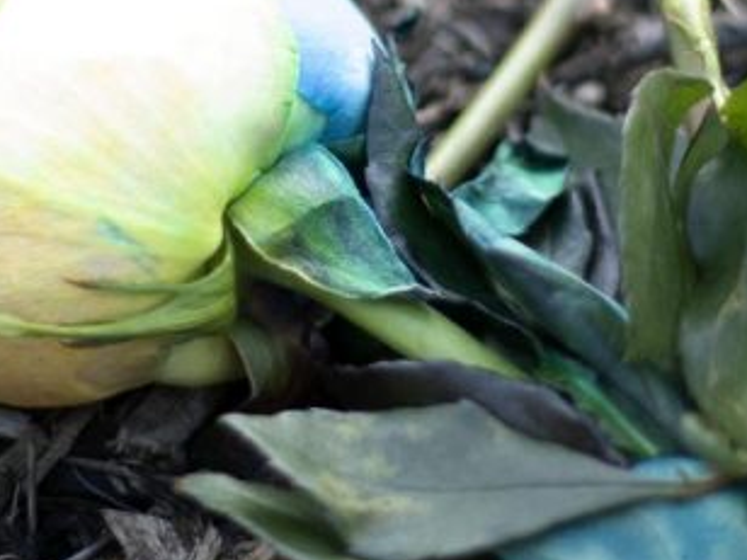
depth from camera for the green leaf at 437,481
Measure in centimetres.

28.3 centimetres

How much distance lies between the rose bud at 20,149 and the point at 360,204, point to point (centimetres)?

3.1 centimetres

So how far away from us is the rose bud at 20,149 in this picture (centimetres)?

28.4 centimetres

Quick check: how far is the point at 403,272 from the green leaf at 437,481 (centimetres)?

2.1 centimetres

